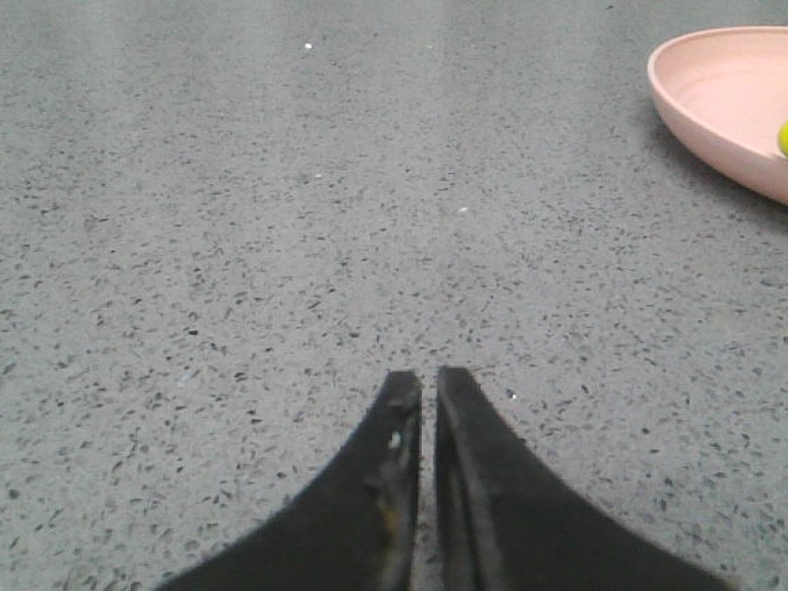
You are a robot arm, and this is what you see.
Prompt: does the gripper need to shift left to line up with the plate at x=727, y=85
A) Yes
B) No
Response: B

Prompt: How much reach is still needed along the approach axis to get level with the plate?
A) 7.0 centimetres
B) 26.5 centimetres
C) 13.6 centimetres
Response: B

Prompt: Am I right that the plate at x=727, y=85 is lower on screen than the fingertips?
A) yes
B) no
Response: B

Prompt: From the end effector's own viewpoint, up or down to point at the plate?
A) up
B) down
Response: A

